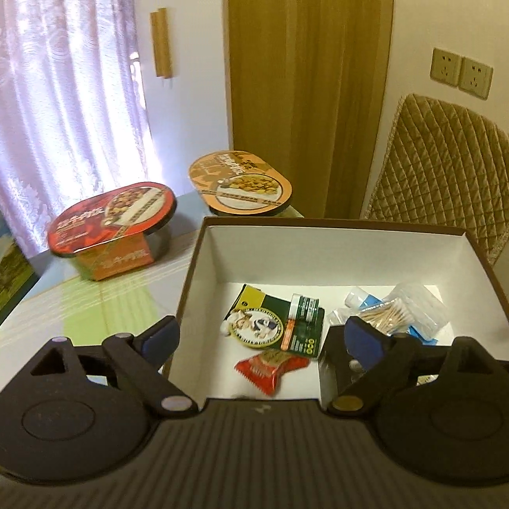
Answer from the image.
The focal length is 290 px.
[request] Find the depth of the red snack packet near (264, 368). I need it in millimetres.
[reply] 287 mm.
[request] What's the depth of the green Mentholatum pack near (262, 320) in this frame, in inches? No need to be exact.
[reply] 14 in.
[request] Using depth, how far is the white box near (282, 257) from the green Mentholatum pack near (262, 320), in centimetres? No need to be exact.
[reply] 8 cm.
